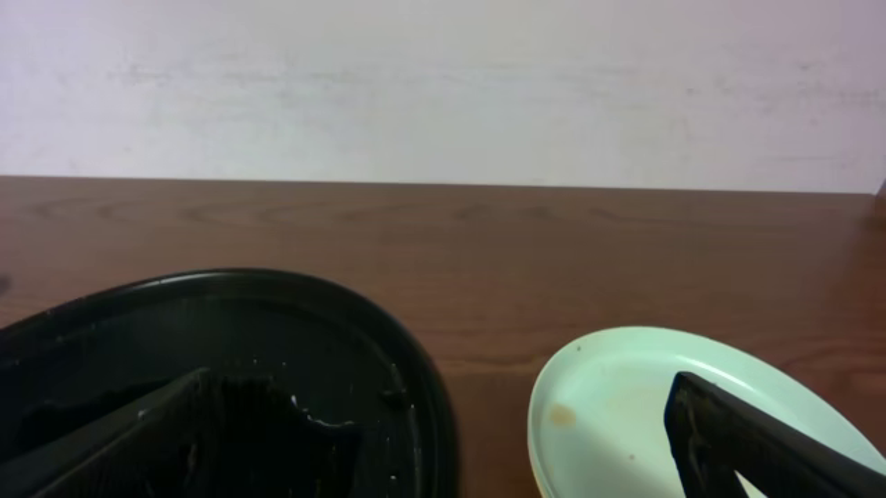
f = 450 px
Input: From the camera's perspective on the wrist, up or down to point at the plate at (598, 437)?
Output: down
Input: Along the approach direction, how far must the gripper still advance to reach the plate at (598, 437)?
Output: 5 inches
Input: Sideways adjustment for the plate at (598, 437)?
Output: 4 inches to the right
